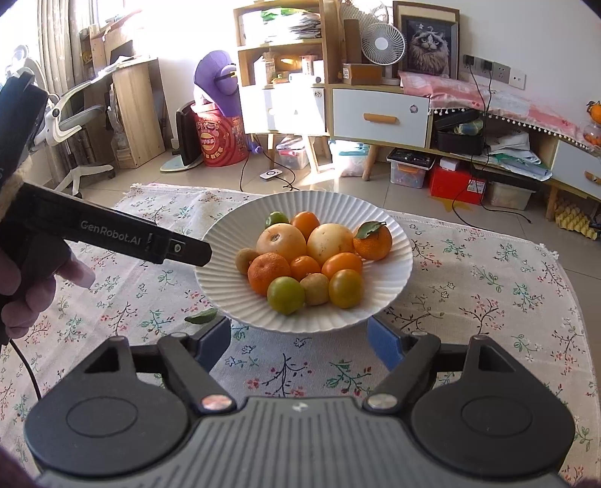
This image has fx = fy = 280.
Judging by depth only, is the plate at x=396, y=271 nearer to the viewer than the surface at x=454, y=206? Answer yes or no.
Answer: Yes.
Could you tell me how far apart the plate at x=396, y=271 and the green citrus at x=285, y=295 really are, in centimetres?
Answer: 10.3 cm.
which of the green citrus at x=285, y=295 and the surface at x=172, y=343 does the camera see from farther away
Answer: The green citrus at x=285, y=295.
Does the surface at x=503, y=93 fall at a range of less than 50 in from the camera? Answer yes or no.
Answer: Yes.
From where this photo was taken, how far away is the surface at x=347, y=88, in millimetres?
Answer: 907 mm.
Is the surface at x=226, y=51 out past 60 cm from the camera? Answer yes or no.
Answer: Yes.
